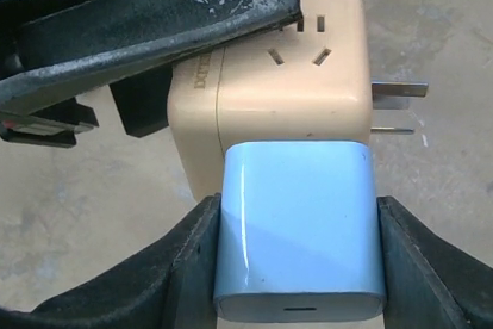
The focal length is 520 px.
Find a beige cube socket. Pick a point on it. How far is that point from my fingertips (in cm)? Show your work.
Where the fingertips would meet: at (301, 214), depth ≈ 14.8 cm
Beige cube socket: at (279, 86), depth ≈ 14.2 cm
Ahead = object depth − fingertip depth = 14.2 − 14.8 = -0.6 cm
Right of the fingertips ≈ -0.6 cm
Down from the fingertips ≈ -3.6 cm
Total distance = √(ahead² + right² + down²) = √((-0.6)² + (-0.6)² + (-3.6)²) = 3.7 cm
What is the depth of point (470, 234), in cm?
31.1
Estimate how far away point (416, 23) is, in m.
0.40
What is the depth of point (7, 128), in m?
0.15
